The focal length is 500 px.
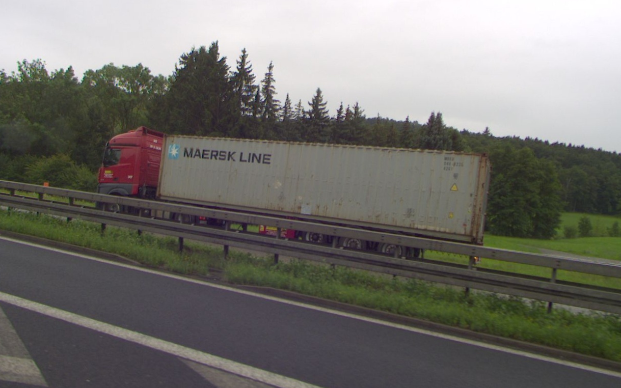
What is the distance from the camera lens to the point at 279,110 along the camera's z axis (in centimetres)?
5982

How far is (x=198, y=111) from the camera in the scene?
196 ft

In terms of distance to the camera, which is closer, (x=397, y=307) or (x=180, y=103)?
(x=397, y=307)

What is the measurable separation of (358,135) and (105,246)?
54.4m

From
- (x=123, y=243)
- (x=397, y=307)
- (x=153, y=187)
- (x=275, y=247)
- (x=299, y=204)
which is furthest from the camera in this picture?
(x=153, y=187)

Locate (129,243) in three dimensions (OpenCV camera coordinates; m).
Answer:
(-4.32, 1.14, 11.63)

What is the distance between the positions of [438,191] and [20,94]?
6441 cm

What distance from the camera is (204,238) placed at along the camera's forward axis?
11.4 metres

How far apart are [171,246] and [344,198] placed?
6.69 m

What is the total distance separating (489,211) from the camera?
50.6 feet

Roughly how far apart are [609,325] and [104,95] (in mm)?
75036

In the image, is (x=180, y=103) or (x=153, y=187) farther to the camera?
(x=180, y=103)

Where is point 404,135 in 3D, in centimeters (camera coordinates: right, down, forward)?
(1260, -761, 7037)

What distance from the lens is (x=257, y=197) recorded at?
1829 cm

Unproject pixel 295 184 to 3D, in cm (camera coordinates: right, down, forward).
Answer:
(-54, -32, 1776)

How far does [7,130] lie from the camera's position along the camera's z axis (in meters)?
62.0

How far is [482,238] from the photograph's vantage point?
1549 centimetres

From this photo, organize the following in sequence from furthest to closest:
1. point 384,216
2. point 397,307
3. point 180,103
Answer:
point 180,103, point 384,216, point 397,307

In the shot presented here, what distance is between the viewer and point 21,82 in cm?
6306

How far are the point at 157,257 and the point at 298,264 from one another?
3133 millimetres

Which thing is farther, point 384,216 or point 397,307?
point 384,216

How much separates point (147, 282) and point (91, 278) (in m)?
0.96

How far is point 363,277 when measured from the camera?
11216mm
